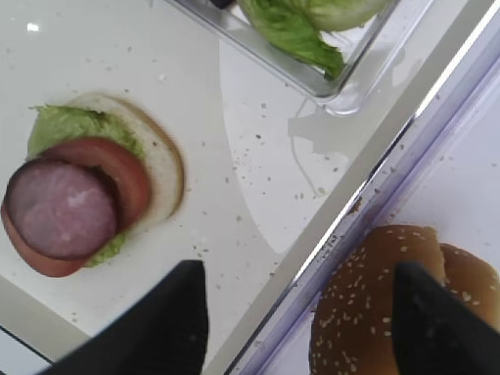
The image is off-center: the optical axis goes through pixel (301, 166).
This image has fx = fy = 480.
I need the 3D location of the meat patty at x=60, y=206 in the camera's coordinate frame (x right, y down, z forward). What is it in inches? (-4.9, 0.8, 9.9)
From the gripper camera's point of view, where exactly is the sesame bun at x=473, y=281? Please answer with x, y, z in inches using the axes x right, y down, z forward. (2.9, 1.9, 8.0)
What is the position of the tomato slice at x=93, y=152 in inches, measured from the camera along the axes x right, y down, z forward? (-4.3, -0.3, 10.0)
